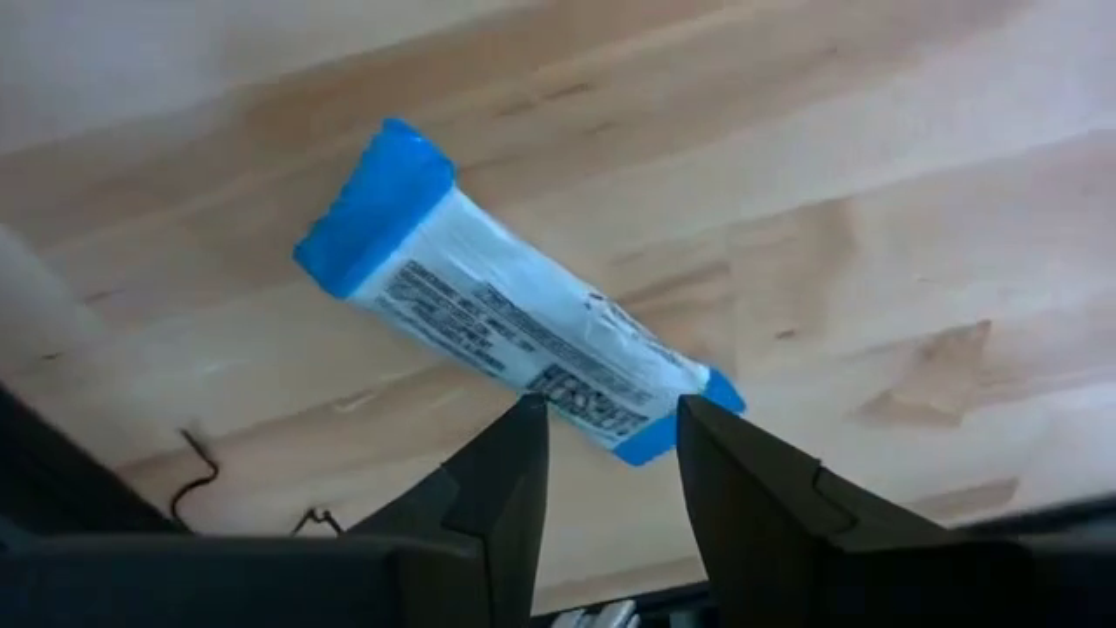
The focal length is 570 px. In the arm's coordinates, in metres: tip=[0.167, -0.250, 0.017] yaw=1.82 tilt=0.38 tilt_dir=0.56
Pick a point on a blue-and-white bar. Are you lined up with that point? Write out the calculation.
Blue-and-white bar: pixel (506, 341)
Going straight down, the gripper lands at: (606, 382)
Gap right in the image ≈ -0.019 m
Gap up in the image ≈ 0.013 m
Image right, in the arm's axes = (cos(yaw), sin(yaw)) = (cos(1.82), sin(1.82)) = (-0.247, 0.969)
Image up, in the arm's axes = (-sin(yaw), cos(yaw)) = (-0.969, -0.247)
Move = gap right × image right + gap up × image up = -0.019 × (-0.247, 0.969) + 0.013 × (-0.969, -0.247) = (-0.008, -0.022) m
New position = tip + move = (0.167, -0.250) + (-0.008, -0.022) = (0.159, -0.272) m
Length of the move = √((-0.008)² + (-0.022)²) = 0.023 m
Lined up (within 0.02 m)? 0.023 ≥ 0.02, so no
